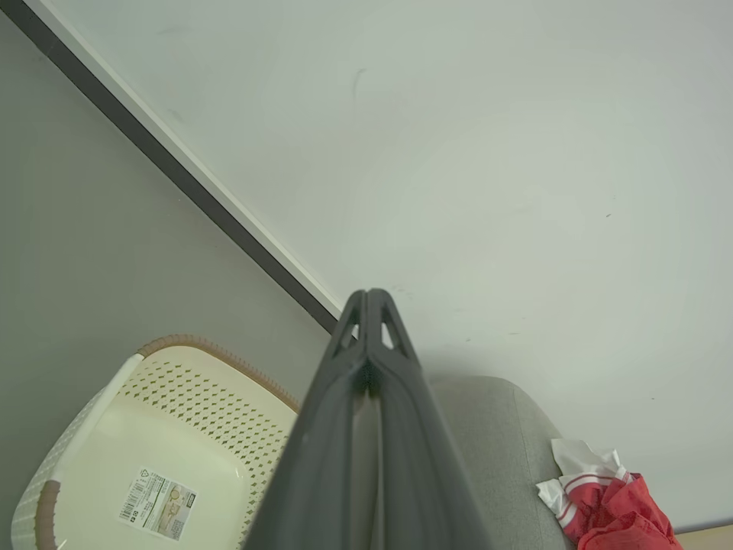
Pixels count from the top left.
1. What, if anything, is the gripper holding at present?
Nothing; its fingers are closed.
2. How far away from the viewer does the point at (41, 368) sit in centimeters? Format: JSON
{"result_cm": 39.1}
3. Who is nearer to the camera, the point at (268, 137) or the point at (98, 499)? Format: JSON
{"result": "point at (98, 499)"}
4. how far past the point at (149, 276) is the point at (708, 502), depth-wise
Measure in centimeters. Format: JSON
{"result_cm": 67.4}
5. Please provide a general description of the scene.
A grey two-fingered gripper extends over a pale surface, with a dark strip running diagonally across the upper left. A cream basket with a perforated side and a label inside sits at the lower left. A grey rounded object lies behind the gripper, and a crumpled red and white fabric item is at the lower right.
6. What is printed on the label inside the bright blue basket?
The basket is cream rather than bright blue, and its label bears a barcode and a picture.
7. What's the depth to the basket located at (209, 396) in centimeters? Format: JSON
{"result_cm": 44.9}
